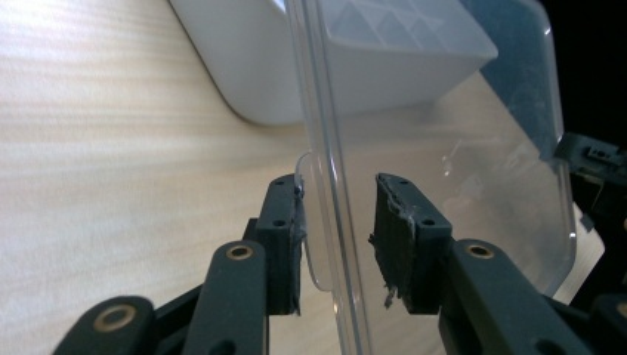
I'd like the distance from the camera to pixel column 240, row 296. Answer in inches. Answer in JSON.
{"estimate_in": 2.2}
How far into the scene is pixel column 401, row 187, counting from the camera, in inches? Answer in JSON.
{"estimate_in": 3.7}
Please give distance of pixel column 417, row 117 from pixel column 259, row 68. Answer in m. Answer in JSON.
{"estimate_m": 0.112}
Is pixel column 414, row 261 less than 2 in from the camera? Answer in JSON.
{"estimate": false}
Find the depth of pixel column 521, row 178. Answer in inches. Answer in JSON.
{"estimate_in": 10.5}
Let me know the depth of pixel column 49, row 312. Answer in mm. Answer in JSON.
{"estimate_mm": 112}
